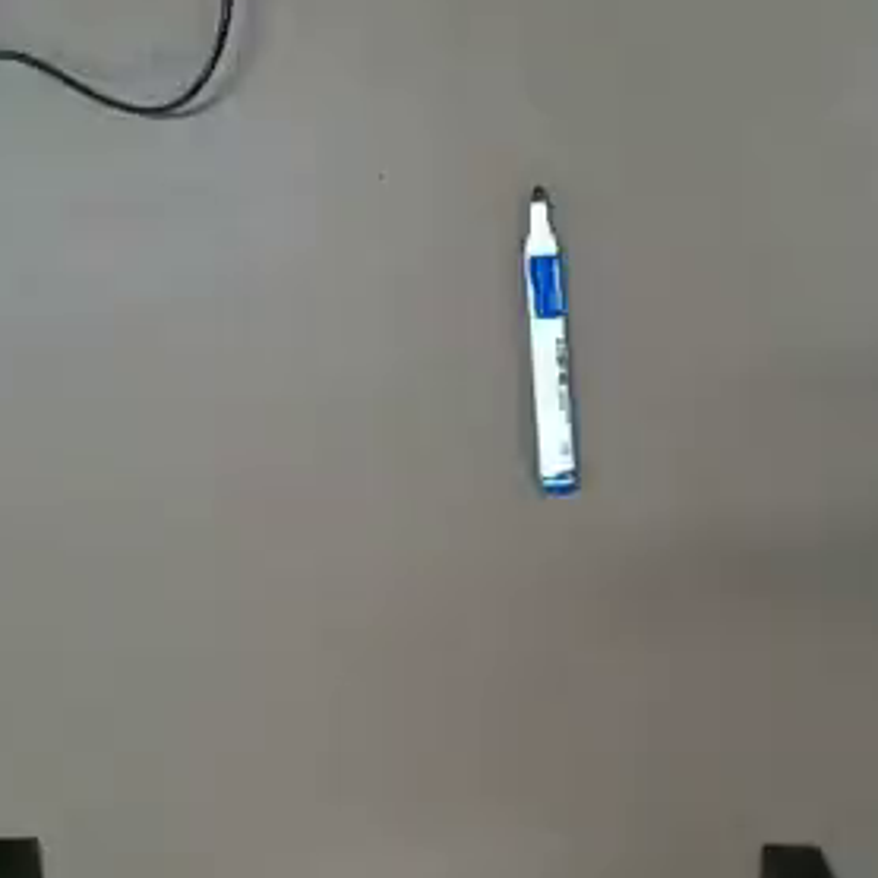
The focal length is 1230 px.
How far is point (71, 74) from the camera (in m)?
0.551
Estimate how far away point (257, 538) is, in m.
0.578
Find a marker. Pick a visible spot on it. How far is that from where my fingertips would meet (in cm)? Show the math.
Where the fingertips would meet: pixel (408, 863), depth ≈ 15.6 cm
Marker: pixel (541, 244), depth ≈ 54.1 cm
Ahead = object depth - fingertip depth = 54.1 - 15.6 = 38.5 cm
Right of the fingertips ≈ 3.9 cm
Down from the fingertips ≈ -14.8 cm
Distance = √(ahead² + right² + down²) = √(38.5² + 3.9² + (-14.8)²) = 41.4 cm
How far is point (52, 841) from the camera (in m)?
0.605
